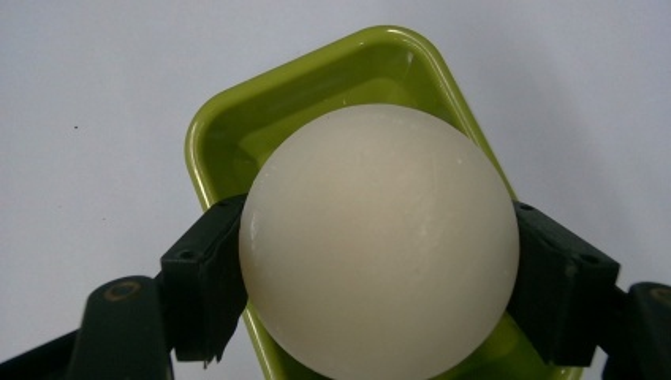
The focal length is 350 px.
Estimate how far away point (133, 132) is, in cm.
15.8
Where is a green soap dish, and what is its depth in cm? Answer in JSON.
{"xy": [380, 67], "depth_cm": 12.6}
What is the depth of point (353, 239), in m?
0.069
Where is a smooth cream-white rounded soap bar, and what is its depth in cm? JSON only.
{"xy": [380, 244], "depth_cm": 6.8}
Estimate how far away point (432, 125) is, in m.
0.074
